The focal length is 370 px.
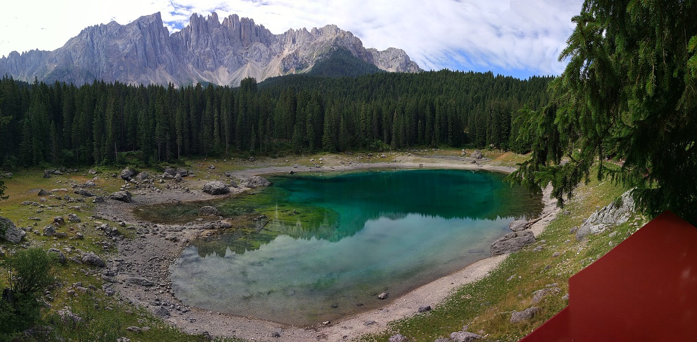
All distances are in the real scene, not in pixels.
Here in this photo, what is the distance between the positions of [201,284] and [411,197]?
41.6 meters

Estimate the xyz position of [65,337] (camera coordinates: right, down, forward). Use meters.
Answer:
(-10.25, 6.03, 13.27)

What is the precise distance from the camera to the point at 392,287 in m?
25.8

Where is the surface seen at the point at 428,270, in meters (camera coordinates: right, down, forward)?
(6.26, 7.76, 28.59)

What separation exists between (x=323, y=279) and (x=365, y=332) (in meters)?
8.81

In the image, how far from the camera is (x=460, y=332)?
54.3 feet

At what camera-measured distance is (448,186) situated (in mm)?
71875

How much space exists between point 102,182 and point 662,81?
67343 millimetres

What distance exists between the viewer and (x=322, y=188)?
69875 mm

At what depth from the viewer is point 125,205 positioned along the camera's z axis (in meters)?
47.9

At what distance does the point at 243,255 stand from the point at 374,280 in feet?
41.6

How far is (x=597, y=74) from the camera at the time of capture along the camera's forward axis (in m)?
6.67

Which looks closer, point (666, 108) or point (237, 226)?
point (666, 108)

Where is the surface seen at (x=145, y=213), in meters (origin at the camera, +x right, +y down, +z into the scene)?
(-24.84, 5.27, 44.94)

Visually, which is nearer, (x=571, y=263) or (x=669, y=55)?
(x=669, y=55)

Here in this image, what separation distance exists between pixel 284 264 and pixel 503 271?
55.8 ft

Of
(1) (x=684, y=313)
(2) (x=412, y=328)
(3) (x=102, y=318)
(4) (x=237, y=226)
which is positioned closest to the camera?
(1) (x=684, y=313)

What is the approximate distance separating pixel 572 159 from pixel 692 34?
3.16 m

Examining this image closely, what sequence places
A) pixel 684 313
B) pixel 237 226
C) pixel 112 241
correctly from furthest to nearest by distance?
pixel 237 226 > pixel 112 241 > pixel 684 313

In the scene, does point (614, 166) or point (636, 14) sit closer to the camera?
point (636, 14)

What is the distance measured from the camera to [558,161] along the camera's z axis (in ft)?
29.3

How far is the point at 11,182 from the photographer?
167 feet

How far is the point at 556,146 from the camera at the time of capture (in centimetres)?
860
